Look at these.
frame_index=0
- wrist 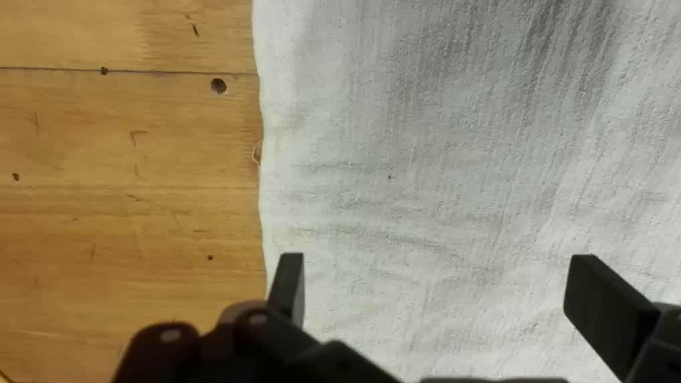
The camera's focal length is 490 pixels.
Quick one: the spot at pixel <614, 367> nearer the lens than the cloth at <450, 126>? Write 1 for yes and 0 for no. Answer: 1
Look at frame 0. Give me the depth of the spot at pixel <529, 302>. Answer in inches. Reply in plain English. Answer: The spot at pixel <529, 302> sits about 14.1 inches away.
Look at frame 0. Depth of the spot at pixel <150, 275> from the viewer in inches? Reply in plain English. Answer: The camera is 15.0 inches from the spot at pixel <150, 275>.
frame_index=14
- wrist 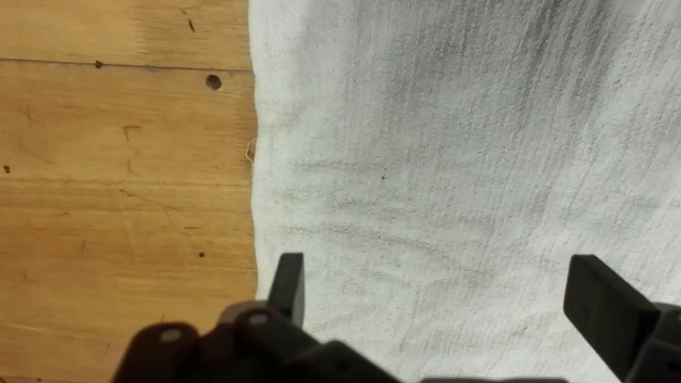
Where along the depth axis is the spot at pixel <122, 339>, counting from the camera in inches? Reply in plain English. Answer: Roughly 16.6 inches.
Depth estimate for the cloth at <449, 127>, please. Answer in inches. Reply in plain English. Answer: It's about 11.5 inches away.
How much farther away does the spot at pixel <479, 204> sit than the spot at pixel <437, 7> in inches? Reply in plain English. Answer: It's 2.3 inches deeper.
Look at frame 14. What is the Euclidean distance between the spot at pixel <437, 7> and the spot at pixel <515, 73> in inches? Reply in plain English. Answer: Just about 2.3 inches.
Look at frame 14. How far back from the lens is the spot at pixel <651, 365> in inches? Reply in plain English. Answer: Maybe 3.5 inches.
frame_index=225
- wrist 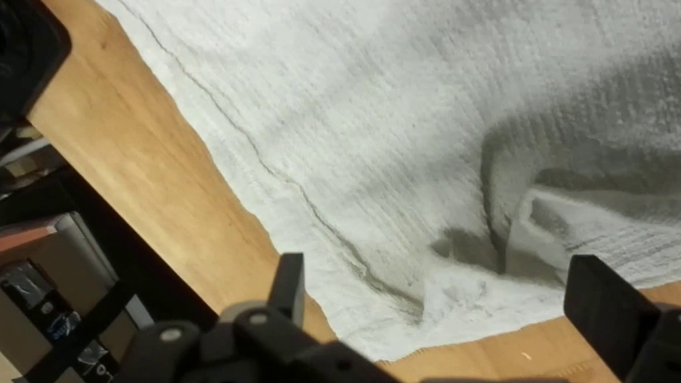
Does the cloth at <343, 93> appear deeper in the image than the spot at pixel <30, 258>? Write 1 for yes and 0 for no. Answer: 0
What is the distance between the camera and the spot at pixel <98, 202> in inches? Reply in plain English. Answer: 39.1 inches or so.
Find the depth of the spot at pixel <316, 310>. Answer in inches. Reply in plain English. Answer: Close to 13.0 inches.
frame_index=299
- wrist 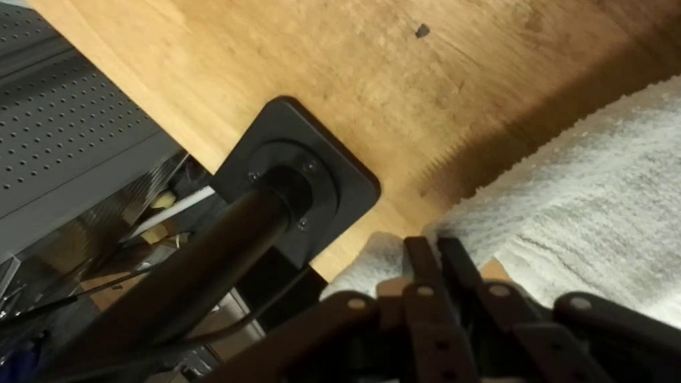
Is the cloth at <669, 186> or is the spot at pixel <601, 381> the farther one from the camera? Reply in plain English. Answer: Looks like the cloth at <669, 186>.
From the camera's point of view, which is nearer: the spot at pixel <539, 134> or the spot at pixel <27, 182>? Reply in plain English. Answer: The nearer one is the spot at pixel <539, 134>.
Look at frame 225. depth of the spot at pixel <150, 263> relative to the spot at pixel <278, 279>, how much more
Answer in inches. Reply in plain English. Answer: Depth difference is 36.4 inches.
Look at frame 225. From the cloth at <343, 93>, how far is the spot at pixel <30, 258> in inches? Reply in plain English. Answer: My estimate is 32.5 inches.
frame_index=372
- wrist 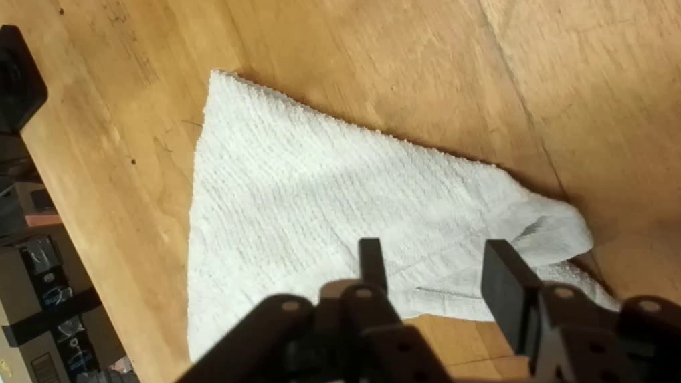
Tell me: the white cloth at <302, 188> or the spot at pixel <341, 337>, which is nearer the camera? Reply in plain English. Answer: Should be the spot at pixel <341, 337>.
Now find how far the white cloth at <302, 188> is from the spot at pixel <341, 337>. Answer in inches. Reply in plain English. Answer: Somewhere around 7.7 inches.
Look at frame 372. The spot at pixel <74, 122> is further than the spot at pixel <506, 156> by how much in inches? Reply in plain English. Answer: My estimate is 7.7 inches.
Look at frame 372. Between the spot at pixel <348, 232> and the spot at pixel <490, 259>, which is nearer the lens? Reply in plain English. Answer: That would be the spot at pixel <490, 259>.
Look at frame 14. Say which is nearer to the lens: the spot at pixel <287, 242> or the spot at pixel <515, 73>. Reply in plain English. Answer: Looks like the spot at pixel <515, 73>.
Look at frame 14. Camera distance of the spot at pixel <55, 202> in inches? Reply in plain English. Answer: Maybe 13.9 inches.
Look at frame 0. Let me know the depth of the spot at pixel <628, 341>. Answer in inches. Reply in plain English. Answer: Somewhere near 4.9 inches.
